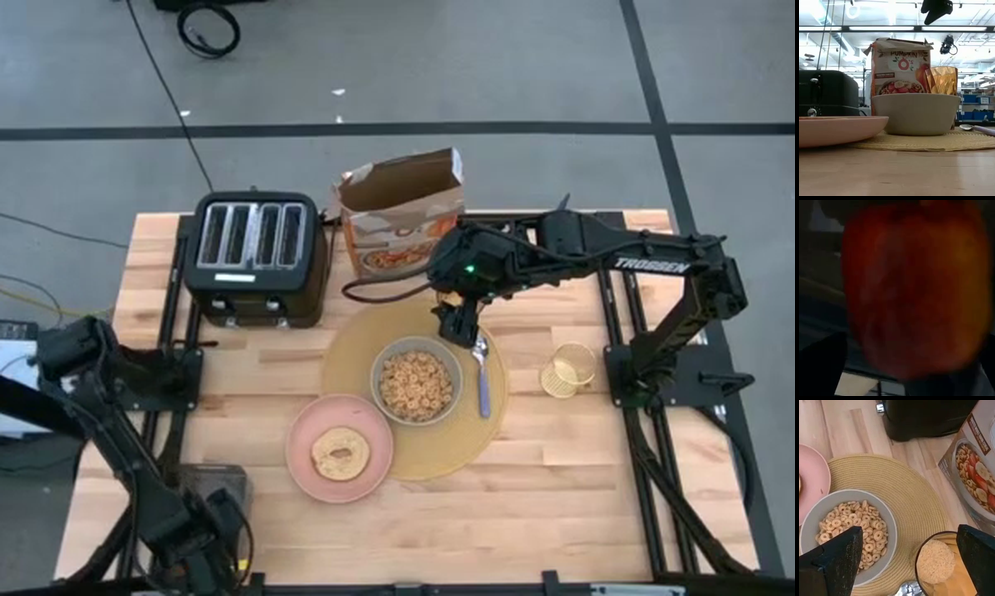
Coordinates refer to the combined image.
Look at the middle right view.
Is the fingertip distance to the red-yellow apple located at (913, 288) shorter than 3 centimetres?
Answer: No
